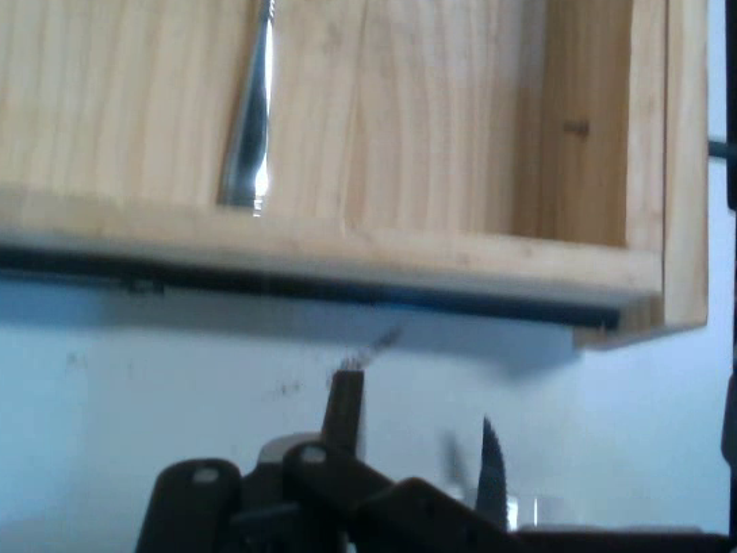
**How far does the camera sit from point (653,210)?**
30.3 centimetres.

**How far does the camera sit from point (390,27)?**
40.3 centimetres.

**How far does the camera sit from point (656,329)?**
30.5 centimetres.

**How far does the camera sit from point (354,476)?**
12.4 centimetres.

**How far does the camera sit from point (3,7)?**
38.5 centimetres.

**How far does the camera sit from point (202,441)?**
38.0 centimetres.

